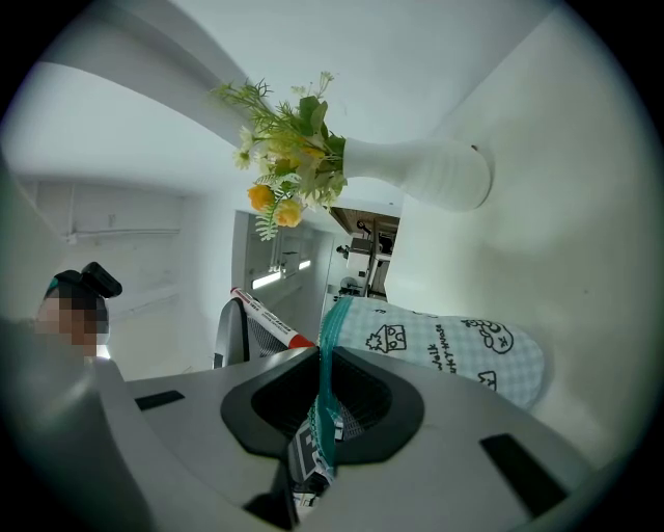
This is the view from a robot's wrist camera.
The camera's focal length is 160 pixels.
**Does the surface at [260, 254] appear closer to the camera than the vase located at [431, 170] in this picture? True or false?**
False.

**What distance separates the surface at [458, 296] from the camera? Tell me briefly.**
The surface at [458, 296] sits about 20.0 cm away.

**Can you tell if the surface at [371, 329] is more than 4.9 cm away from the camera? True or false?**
True.

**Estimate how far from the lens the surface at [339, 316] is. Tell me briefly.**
11.7 cm.

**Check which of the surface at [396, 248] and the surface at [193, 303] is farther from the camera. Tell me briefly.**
That's the surface at [193, 303].

